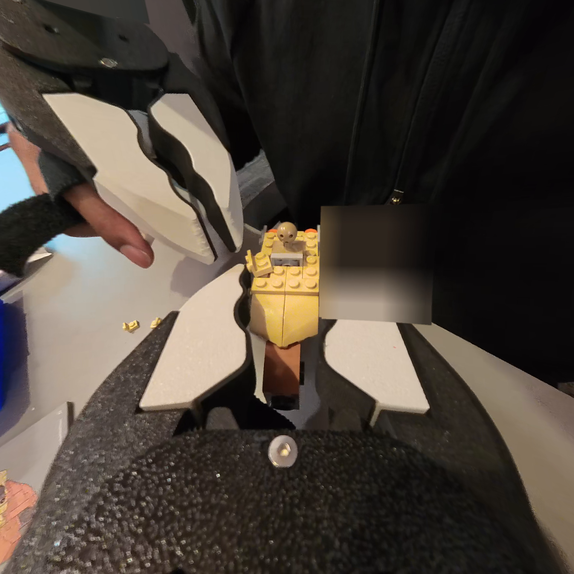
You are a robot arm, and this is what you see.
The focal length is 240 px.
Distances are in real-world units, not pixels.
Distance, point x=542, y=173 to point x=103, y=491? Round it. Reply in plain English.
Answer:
It comes to 21 cm.
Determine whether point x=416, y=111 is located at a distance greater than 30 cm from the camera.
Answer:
no
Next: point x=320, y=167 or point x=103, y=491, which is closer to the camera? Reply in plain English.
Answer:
Going with point x=103, y=491.
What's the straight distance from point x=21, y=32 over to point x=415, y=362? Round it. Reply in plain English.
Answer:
I get 20 cm.
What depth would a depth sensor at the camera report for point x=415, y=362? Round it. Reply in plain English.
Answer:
Close to 7 cm.
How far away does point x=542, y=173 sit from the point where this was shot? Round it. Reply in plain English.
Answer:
Somewhere near 12 cm.
